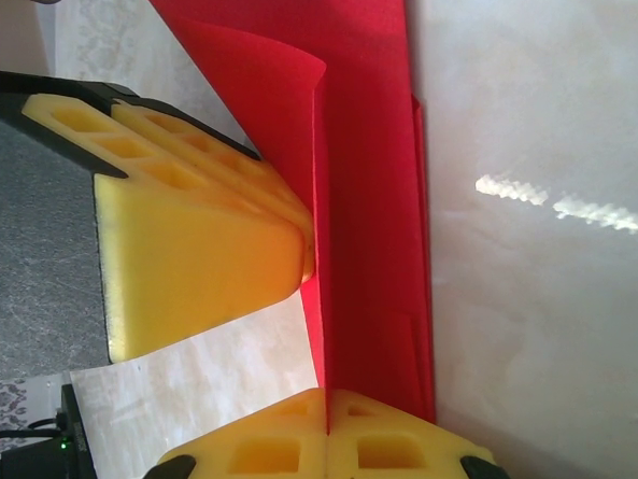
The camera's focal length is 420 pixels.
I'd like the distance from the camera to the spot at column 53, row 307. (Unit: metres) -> 0.067 m.
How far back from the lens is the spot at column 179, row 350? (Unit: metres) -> 0.189 m.
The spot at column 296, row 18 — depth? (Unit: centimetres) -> 10.1 cm.
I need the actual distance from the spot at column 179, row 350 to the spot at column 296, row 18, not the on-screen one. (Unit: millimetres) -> 146 mm.
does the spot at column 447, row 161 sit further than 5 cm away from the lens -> Yep.
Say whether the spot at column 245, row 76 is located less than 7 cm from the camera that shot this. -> Nope.
